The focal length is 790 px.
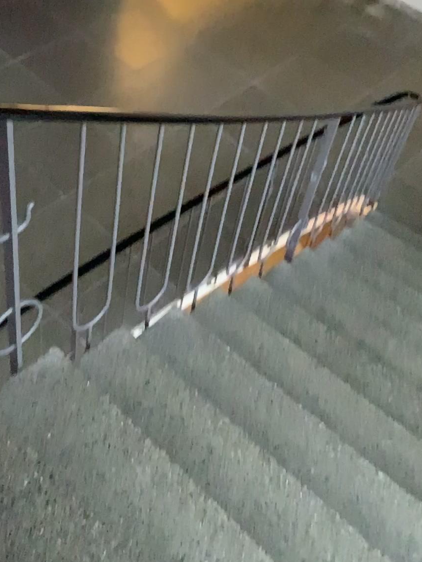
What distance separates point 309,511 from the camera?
230 cm

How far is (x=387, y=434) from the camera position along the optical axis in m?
2.85

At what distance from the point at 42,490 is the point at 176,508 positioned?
0.36m

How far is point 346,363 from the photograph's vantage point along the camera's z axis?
3175mm

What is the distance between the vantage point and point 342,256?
4.14 meters

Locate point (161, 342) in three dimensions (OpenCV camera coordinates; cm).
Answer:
(-17, 21, 272)

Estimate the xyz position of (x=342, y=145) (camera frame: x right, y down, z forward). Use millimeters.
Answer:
(637, -654, 3792)

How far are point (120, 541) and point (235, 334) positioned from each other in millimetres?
1184

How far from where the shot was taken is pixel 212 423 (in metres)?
2.46

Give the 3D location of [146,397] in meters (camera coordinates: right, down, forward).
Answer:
(-0.19, 0.35, 2.40)

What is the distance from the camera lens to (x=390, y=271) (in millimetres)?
4269

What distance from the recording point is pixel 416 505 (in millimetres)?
2565

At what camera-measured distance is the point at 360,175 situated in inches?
164

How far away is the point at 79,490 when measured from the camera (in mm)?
1955
